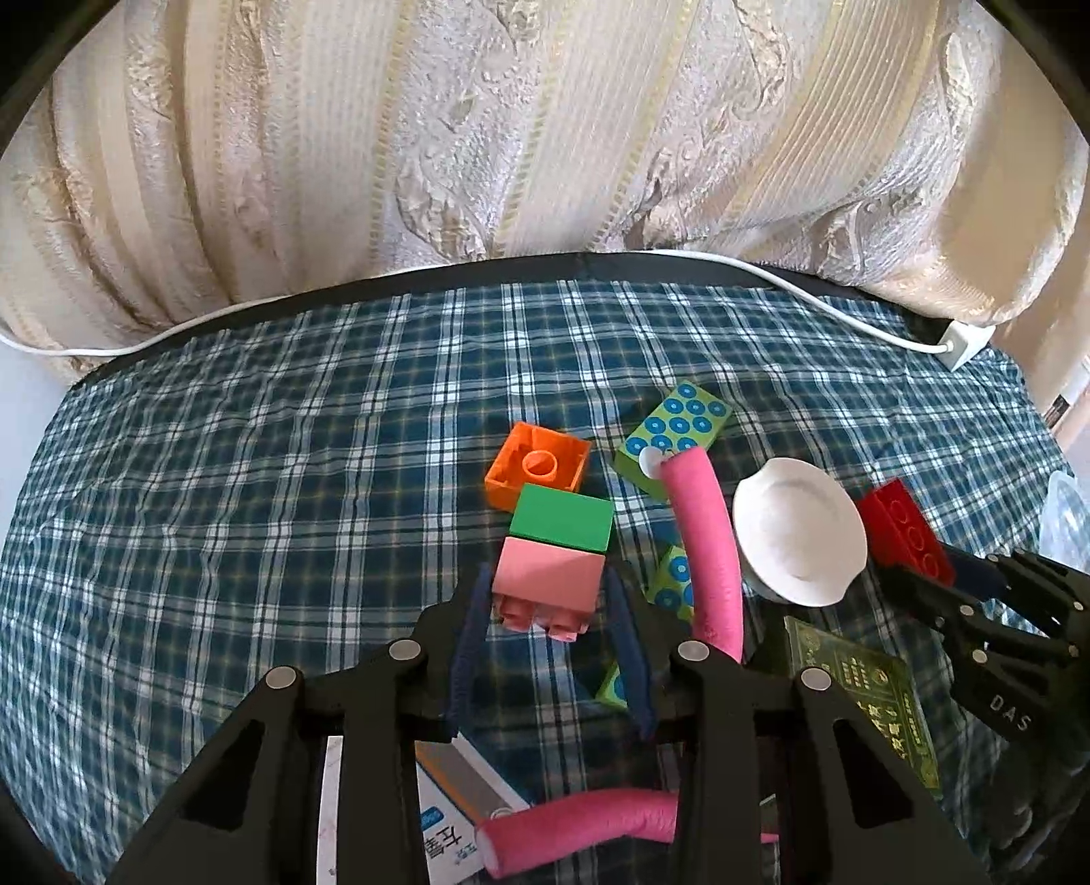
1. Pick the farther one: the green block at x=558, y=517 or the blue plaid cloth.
the blue plaid cloth
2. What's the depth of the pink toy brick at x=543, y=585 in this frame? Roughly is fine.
11 cm
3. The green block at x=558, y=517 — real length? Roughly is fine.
3 cm
